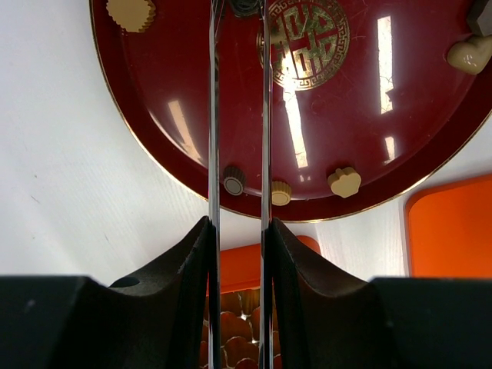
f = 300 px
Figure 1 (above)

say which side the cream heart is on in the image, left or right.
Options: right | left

right

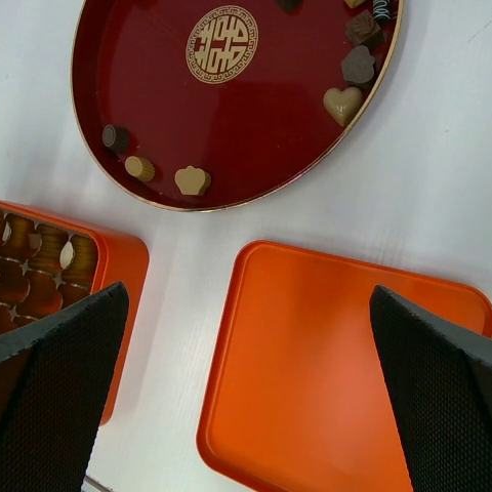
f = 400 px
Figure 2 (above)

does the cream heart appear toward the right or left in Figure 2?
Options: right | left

right

